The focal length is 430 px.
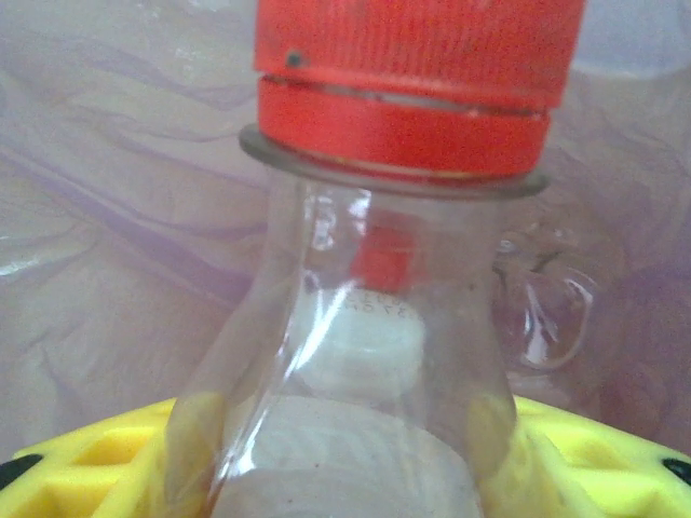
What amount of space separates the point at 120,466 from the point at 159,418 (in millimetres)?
13

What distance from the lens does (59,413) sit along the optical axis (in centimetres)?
13.8

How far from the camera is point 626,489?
5.8cm

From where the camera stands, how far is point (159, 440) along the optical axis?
0.069m

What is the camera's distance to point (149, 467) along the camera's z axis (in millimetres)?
61

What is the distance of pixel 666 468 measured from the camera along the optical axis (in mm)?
61

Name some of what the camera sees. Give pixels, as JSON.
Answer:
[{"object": "red cap", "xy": [415, 81]}, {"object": "pinkish-lilac bag", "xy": [108, 216]}, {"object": "clear bottle", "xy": [366, 356]}]

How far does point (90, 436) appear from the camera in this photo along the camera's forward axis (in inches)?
2.76

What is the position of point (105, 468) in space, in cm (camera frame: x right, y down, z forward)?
(-3.5, 3.1, 6.1)

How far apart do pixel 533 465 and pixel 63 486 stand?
68 mm

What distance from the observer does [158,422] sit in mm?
74

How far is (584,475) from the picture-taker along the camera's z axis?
5.9 cm

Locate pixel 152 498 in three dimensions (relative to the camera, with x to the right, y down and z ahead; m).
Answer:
(-0.027, 0.034, 0.060)
